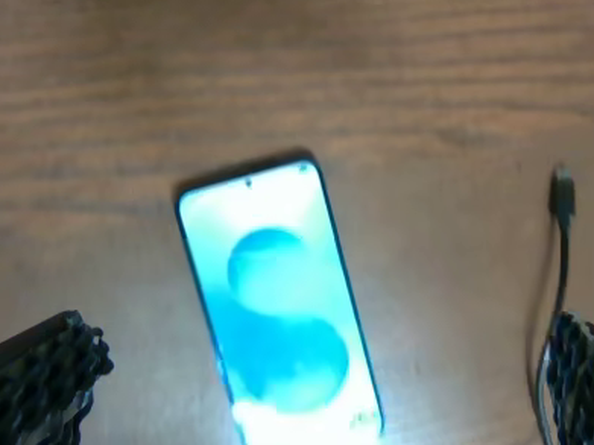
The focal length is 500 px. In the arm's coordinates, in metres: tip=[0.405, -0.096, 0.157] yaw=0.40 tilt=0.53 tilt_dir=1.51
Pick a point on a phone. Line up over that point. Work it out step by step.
Phone: at (252, 210)
Where the gripper would land: (247, 243)
Gap right in the image ~ 0.003 m
Gap up in the image ~ 0.017 m
Image right, in the arm's axes = (cos(yaw), sin(yaw)) = (cos(0.40), sin(0.40)) = (0.921, 0.389)
Image up, in the arm's axes = (-sin(yaw), cos(yaw)) = (-0.389, 0.921)
Move = gap right * image right + gap up * image up = 0.003 * (0.921, 0.389) + 0.017 * (-0.389, 0.921) = (-0.004, 0.017) m
New position = tip + move = (0.405, -0.096) + (-0.004, 0.017) = (0.401, -0.079) m
Length of the move = sqrt((-0.004)**2 + 0.017**2) = 0.017 m
Lined up to begin with (within 0.02 m)? 0.017 < 0.02, so yes
